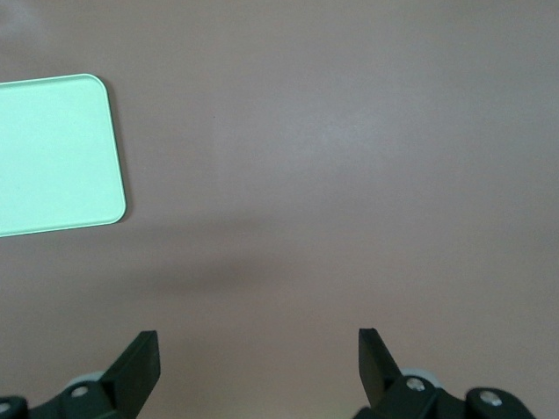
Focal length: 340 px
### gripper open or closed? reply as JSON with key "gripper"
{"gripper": "open"}

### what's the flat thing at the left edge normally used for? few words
Probably holding or carrying items

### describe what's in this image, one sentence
A mint-green, rounded-corner tray-like object sits partly in view at the left on a plain greyish-brown surface, with two black gripper fingers at the bottom edge.

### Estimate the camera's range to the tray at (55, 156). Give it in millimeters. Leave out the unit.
610

